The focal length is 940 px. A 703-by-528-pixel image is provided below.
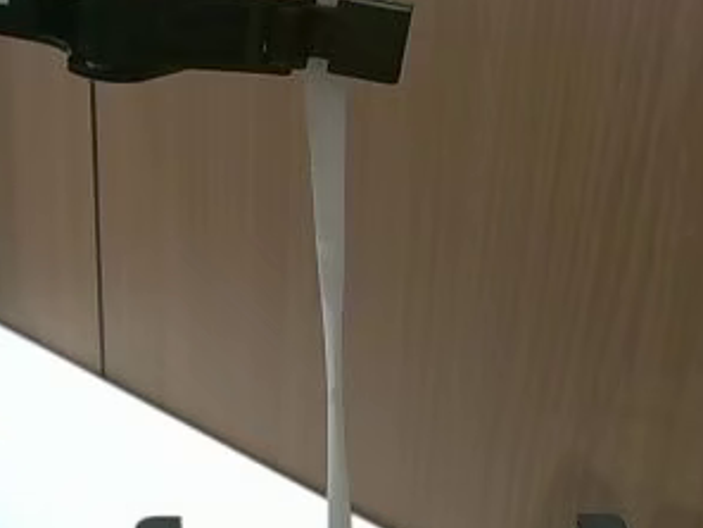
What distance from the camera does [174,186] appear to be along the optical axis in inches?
26.14

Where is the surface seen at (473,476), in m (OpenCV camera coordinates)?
(0.069, 0.120, 0.525)

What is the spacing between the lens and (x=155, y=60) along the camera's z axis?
0.909 feet

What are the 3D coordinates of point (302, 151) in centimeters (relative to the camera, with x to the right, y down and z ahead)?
(-3.0, -6.7, 57.0)

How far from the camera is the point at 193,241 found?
0.661 meters

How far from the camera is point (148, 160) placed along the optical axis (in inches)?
26.77

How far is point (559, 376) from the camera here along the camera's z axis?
0.475 metres

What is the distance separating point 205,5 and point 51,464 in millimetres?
460

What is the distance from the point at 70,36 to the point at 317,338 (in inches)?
13.42

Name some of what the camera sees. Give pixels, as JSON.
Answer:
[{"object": "straw", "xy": [324, 184]}]

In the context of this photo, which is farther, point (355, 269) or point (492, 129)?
point (355, 269)

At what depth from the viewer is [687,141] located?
0.410m

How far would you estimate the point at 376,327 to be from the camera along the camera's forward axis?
556 mm

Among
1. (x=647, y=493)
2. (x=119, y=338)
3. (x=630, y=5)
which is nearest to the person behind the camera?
(x=630, y=5)

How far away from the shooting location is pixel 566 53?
441mm

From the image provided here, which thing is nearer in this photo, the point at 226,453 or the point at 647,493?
the point at 647,493

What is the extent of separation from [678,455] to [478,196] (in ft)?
0.526

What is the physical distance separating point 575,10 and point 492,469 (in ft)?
0.795
